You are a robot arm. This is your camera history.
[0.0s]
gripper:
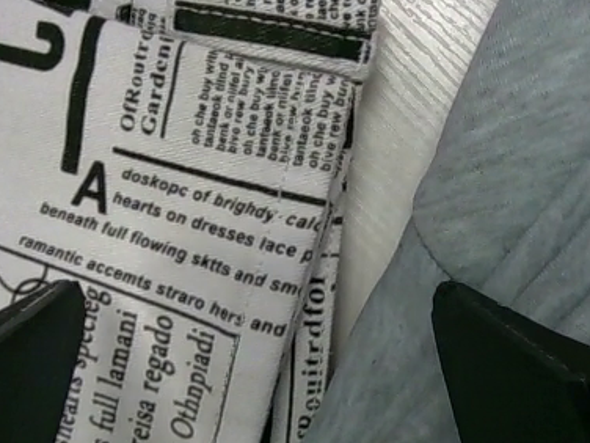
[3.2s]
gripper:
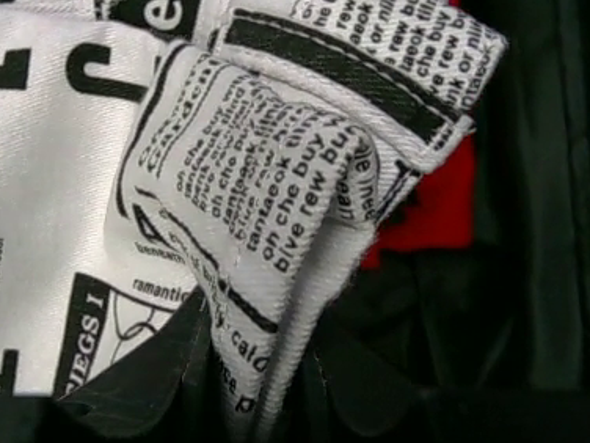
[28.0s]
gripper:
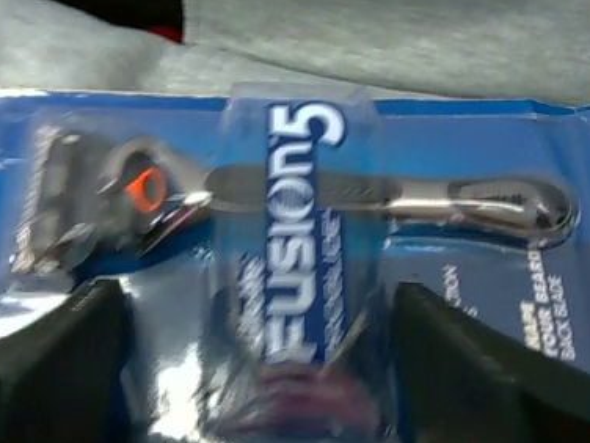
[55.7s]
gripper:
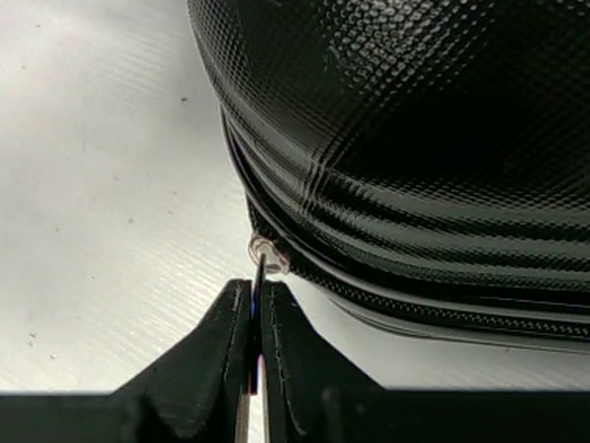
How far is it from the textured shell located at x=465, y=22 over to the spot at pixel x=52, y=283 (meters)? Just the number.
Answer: 0.256
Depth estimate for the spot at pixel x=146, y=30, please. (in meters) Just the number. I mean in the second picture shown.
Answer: 0.153
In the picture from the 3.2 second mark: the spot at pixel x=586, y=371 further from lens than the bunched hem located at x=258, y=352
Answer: yes
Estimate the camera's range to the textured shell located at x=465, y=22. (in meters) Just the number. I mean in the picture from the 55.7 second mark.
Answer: 0.096
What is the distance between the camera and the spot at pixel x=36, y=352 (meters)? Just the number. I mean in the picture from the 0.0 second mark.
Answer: 0.118
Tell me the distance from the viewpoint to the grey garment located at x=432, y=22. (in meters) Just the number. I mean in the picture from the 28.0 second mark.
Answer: 0.201
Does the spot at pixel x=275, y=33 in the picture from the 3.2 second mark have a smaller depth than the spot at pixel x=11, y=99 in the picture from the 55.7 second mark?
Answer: yes
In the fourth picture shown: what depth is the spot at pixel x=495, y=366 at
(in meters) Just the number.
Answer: 0.260
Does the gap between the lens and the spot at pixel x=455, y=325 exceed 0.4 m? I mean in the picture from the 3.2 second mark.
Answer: no
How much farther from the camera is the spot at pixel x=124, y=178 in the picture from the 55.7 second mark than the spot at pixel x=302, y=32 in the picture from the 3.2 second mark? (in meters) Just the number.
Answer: 0.175
